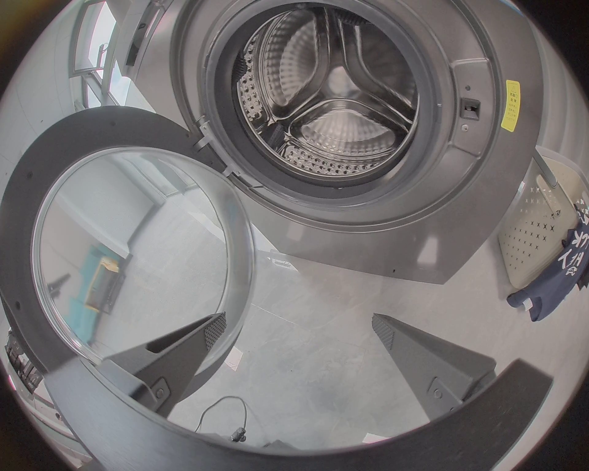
| depth reading for the point at <260, 97> | 40.6cm |
| the point at <412, 275> depth (from camera) | 37.6cm |
| deeper of the point at <386, 179> and the point at <397, 218> | The point at <397, 218> |
| sensor-to-point at <367, 145> distance | 41.1cm |
| camera range to the point at <303, 305> | 52.0cm |
| Euclidean the point at <386, 179>–the point at <207, 285> | 90.1cm |
| depth reading for the point at <207, 285> | 77.7cm |
